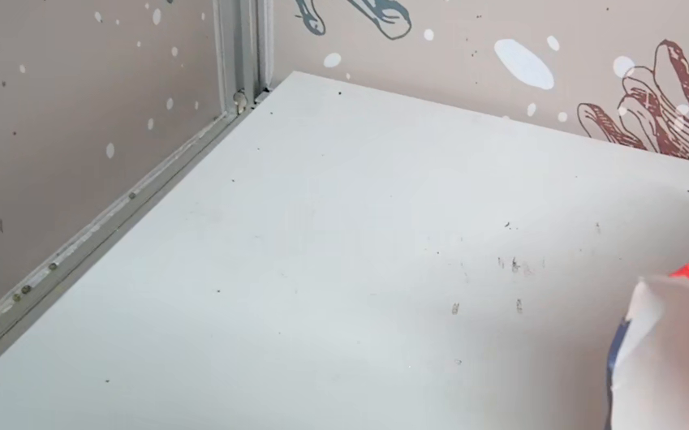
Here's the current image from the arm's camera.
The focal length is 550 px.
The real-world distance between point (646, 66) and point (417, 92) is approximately 22 centimeters.
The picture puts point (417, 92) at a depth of 55 centimeters.
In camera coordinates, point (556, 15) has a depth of 48 centimeters.
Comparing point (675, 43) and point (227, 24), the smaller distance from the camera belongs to point (675, 43).
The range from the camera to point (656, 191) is 44 centimeters.
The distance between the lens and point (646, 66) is 48 centimeters.
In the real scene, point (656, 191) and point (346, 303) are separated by 30 centimeters, point to point.
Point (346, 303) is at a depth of 31 centimeters.
